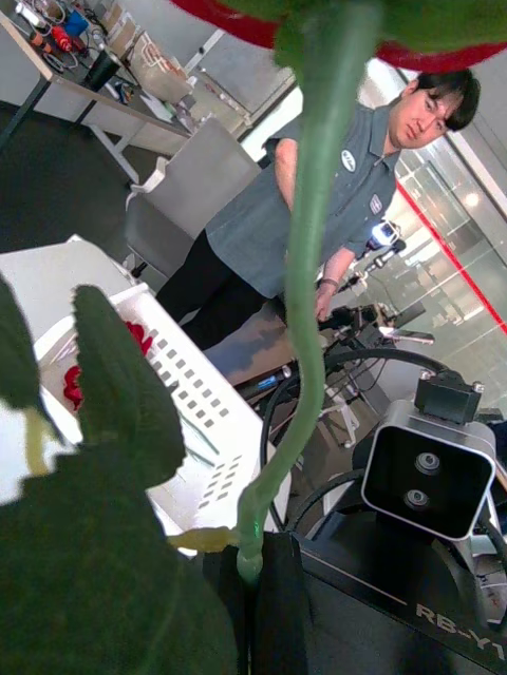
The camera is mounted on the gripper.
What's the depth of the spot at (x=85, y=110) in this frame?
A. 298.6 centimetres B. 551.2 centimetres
A.
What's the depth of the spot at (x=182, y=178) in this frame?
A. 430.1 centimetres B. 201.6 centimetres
B.
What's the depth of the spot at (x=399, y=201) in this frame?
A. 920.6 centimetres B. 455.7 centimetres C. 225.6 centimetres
B.
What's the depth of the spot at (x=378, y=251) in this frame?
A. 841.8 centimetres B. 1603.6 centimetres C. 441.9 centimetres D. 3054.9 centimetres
C.
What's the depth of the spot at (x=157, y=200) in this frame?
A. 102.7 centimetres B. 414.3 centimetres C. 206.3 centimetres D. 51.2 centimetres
C.
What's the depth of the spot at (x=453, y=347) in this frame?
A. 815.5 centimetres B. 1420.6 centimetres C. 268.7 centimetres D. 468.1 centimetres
D.
